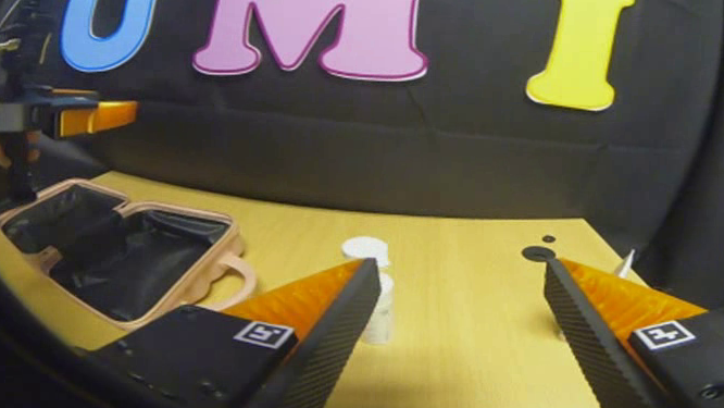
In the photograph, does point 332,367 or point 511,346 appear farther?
point 511,346

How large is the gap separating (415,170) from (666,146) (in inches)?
18.89

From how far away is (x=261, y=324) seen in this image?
9.6cm

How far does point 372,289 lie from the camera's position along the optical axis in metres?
0.152

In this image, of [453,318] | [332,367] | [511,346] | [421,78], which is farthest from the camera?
[421,78]

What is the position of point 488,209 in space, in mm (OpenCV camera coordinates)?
(215, 15, 567)

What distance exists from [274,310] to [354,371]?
0.835ft

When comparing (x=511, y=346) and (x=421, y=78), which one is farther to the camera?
(x=421, y=78)

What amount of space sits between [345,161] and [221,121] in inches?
9.01

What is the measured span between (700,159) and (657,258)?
0.272m

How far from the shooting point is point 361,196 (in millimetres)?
588

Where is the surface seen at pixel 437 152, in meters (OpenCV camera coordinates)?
(0.115, -0.088, 0.514)

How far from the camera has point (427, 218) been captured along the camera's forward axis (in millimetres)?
597

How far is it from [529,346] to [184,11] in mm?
734

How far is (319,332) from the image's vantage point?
0.330 ft

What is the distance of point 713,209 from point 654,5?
1.576ft

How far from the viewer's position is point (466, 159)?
0.513 metres

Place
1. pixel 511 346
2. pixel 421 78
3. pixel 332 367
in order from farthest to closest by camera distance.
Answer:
1. pixel 421 78
2. pixel 511 346
3. pixel 332 367

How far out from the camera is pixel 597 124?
1.467 ft

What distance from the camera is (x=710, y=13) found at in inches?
12.06

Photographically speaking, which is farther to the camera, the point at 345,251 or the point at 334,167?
the point at 334,167

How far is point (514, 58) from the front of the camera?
0.415 metres

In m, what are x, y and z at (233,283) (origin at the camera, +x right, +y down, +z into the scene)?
(-0.177, 0.125, 0.435)
